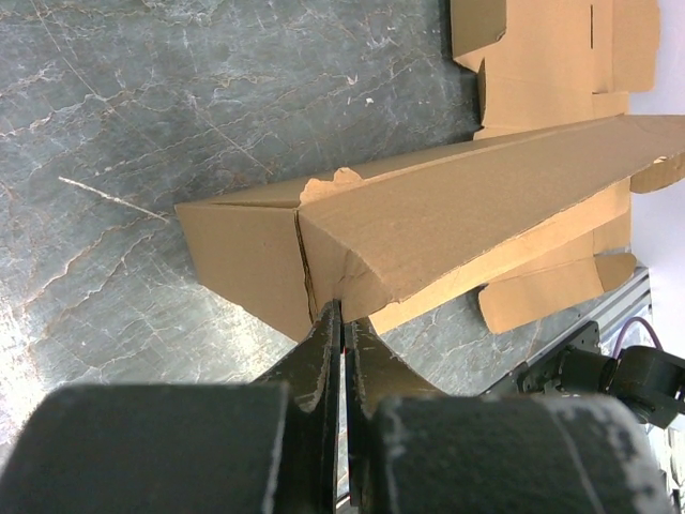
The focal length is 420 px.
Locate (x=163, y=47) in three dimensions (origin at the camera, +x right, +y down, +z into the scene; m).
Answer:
(-0.129, -0.146, 0.288)

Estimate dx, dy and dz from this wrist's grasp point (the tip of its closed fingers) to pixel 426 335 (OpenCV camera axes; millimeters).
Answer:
(85, 63, 299)

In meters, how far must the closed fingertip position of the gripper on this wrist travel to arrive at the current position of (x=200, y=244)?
0.154

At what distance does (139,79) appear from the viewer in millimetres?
281

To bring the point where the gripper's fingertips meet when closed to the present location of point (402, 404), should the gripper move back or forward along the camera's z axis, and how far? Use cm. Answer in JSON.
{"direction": "back", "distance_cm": 11.5}

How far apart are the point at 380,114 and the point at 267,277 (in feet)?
0.856

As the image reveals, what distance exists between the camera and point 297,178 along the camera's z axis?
35.1cm

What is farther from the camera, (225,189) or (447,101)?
(447,101)

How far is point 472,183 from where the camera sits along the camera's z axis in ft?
0.584

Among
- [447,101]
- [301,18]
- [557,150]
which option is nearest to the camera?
[557,150]

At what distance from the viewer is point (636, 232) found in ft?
2.450

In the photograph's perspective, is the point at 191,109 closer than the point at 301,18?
Yes

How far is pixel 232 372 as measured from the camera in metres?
0.331

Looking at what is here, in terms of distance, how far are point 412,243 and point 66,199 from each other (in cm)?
23.8

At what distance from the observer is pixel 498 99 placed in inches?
19.28

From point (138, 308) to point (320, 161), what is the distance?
0.186 metres

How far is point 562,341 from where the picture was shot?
60.1 cm

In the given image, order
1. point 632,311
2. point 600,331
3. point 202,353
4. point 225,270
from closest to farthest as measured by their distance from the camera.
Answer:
point 225,270 → point 202,353 → point 600,331 → point 632,311

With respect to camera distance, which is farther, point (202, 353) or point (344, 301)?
point (202, 353)

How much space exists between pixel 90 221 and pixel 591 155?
0.298 metres

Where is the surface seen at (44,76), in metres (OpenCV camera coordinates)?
(-0.186, -0.110, 0.253)

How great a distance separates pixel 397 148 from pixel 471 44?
4.75 inches

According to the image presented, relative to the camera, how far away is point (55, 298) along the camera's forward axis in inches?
10.32

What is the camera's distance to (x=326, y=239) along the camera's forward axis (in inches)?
5.50

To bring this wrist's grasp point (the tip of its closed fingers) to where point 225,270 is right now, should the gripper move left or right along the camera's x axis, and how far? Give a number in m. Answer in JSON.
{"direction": "left", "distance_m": 0.069}

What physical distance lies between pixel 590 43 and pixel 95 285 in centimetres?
69.2

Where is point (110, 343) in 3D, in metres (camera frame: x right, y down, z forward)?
(-0.161, 0.058, 0.281)
